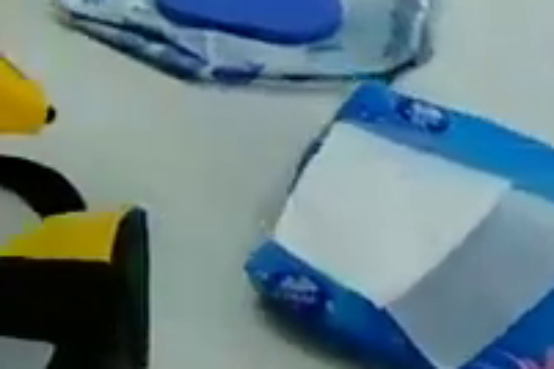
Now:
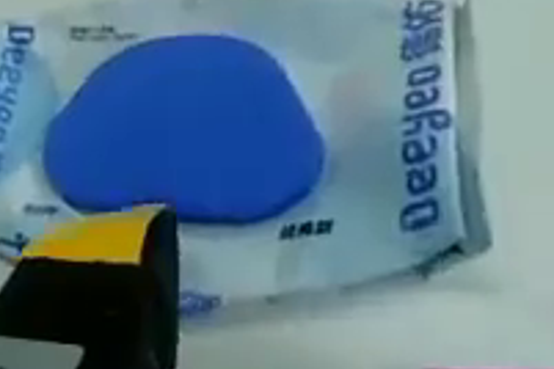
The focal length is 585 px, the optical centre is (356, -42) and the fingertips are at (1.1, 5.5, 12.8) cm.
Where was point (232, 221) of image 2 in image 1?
[281, 37]
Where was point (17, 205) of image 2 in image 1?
[126, 5]
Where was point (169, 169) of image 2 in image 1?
[243, 8]
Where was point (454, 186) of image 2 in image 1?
[417, 36]
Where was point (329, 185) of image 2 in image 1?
[343, 32]
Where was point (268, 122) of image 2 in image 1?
out of view
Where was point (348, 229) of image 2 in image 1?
[350, 51]
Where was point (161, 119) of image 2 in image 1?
out of view
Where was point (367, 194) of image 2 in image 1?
[366, 37]
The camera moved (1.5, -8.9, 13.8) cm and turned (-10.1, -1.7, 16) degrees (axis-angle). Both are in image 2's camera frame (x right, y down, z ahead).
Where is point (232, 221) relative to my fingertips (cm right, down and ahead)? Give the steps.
Same point in image 1: (281, 37)
Lens distortion: too large to triangulate
Depth by eye ~ 17.1 cm
Right of the camera ~ -4.0 cm
Down from the camera ~ 8.5 cm
From the fingertips = (right, down, depth) - fingertips = (-4.0, 8.5, 17.1) - (1.1, 5.5, 12.8) = (-5.1, 3.0, 4.3) cm
Between the fingers? no
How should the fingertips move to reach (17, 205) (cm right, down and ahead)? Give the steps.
Same point in image 1: (126, 5)
Lens distortion: too large to triangulate
Depth by eye ~ 18.3 cm
Right of the camera ~ -13.1 cm
Down from the camera ~ 9.5 cm
From the fingertips = (right, down, depth) - fingertips = (-13.1, 9.5, 18.3) - (1.1, 5.5, 12.8) = (-14.2, 4.0, 5.5) cm
Between the fingers? no
